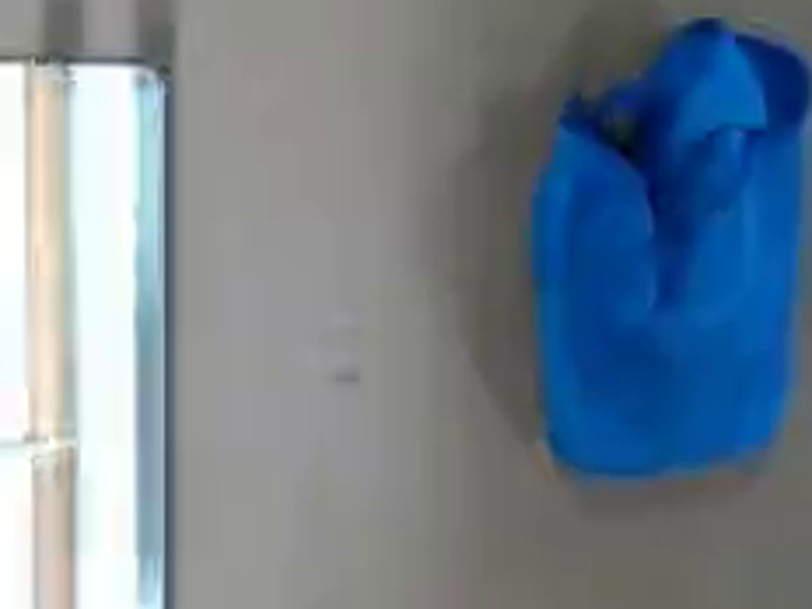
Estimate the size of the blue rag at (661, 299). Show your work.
Real size ≈ 17.1 cm
Opposite edges: (650, 475), (680, 28)
Size in the image = √((680 - 650)² + (475 - 28)²) = 448 px
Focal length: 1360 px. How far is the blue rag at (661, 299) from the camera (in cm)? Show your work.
Depth = focal length · real size / size in the image = 1360 · 17.1 / 448 = 51.9 cm
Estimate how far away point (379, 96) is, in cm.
52.1
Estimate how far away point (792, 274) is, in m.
0.52
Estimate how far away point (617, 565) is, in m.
0.56
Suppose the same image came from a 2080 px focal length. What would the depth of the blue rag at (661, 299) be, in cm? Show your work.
Depth = focal length · real size / size in the image = 2080 · 17.1 / 448 = 79.4 cm
